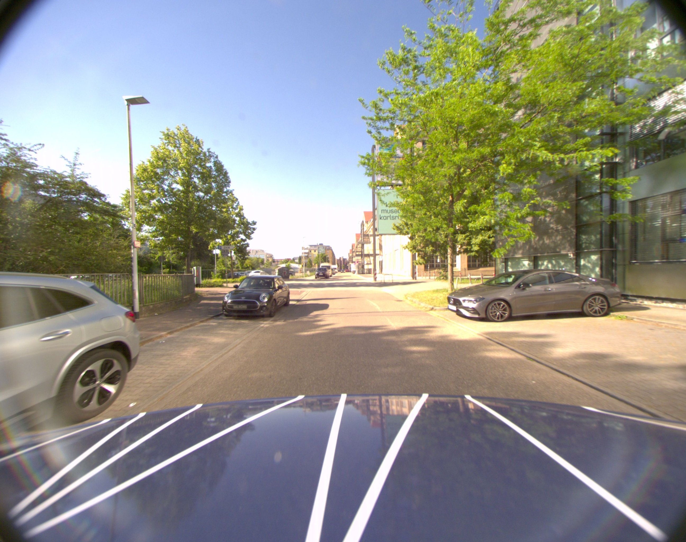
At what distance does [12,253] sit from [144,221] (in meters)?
12.6

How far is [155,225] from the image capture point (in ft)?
62.5

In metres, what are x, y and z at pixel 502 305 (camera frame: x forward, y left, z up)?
(6.82, -4.47, -0.90)

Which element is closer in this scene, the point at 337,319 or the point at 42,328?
the point at 42,328

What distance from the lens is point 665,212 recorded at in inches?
302

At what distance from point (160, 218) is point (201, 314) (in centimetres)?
1667

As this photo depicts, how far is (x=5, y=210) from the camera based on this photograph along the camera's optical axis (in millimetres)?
7242

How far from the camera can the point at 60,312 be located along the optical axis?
2512mm

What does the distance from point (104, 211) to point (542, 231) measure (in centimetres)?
1877

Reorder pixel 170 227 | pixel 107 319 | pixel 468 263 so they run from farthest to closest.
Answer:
pixel 468 263, pixel 170 227, pixel 107 319

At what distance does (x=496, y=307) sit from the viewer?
667 cm

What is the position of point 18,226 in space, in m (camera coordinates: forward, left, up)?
(6.79, 9.18, 1.32)

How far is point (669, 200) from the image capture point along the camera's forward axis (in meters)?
7.82

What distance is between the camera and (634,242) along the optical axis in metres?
8.49

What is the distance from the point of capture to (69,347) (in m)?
2.41

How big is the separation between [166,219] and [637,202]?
26.4 m

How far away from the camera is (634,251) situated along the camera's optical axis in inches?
333

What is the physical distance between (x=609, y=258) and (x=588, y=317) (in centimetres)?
445

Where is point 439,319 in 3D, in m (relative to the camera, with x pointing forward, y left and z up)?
(8.16, -3.22, -1.53)

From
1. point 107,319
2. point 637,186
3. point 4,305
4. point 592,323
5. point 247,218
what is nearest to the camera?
point 4,305

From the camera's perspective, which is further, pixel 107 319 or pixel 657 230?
pixel 657 230

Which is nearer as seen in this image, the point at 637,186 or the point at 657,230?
the point at 637,186

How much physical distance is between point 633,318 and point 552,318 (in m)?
1.65
